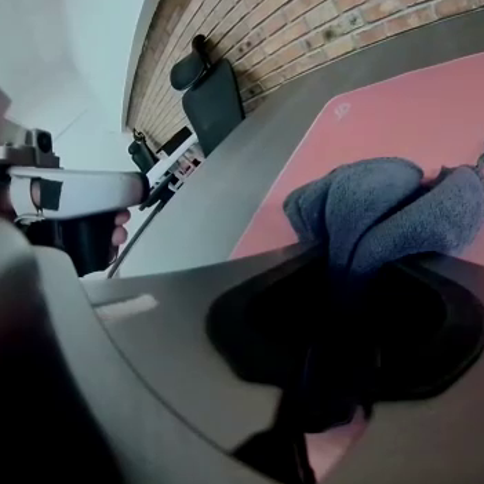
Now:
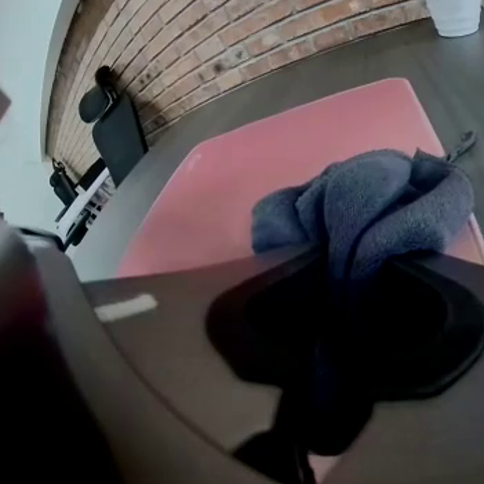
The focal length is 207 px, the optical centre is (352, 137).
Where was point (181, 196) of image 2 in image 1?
[341, 138]
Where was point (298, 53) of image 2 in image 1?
[418, 19]
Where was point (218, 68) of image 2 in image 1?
[328, 34]
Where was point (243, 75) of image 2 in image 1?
[355, 41]
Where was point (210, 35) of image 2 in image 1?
[323, 0]
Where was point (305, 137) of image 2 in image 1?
out of view
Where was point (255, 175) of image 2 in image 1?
[460, 109]
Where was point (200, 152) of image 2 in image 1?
[343, 101]
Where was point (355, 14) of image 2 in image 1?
out of view
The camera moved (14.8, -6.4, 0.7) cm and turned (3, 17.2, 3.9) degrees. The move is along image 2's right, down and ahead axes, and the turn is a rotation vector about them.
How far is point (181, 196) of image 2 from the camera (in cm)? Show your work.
In image 1: (341, 138)
Lens distortion: too large to triangulate
Depth by eye ~ 23.4 cm
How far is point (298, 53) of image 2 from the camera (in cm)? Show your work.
In image 1: (418, 19)
Lens distortion: too large to triangulate
Depth by eye ~ 55.1 cm
